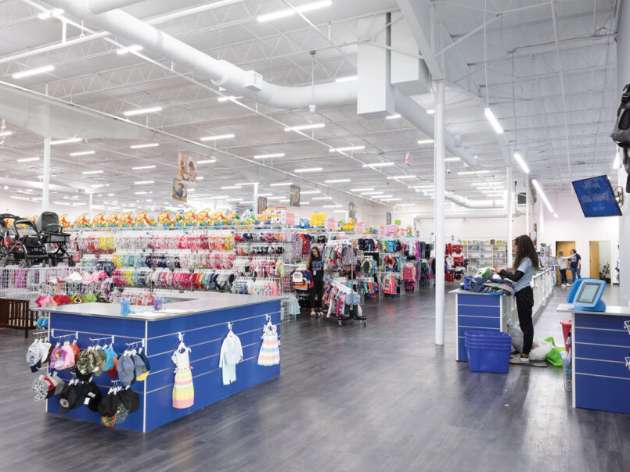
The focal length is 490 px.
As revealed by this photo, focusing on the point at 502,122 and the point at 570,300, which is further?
the point at 502,122

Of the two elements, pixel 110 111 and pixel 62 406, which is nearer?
pixel 62 406

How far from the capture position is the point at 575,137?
1855 centimetres

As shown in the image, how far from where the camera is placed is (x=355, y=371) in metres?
6.30

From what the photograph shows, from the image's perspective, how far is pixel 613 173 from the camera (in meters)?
26.8

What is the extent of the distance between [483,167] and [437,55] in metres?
16.4

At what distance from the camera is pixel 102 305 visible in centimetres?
469

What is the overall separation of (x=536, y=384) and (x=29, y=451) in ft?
17.1

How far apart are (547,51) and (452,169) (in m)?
12.5

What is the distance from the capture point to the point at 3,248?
982 centimetres

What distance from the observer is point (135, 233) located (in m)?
11.2

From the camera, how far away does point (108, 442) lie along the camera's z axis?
3779 mm

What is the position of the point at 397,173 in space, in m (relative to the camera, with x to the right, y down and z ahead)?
(4.28, -3.30, 25.70)

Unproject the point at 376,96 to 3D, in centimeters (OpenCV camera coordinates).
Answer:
(116, -263, 919)

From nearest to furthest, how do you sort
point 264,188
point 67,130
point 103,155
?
1. point 67,130
2. point 103,155
3. point 264,188

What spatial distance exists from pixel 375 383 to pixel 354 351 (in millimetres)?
1779

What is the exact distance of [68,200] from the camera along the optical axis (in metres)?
34.9

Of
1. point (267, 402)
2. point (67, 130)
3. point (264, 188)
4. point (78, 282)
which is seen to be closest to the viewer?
point (267, 402)

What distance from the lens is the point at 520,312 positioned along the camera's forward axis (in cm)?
672

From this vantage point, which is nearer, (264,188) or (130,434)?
(130,434)

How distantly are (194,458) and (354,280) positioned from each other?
9.89 metres

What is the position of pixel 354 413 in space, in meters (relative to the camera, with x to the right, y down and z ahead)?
(0.38, 1.69, 4.70)

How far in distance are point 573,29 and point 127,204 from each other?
34760mm
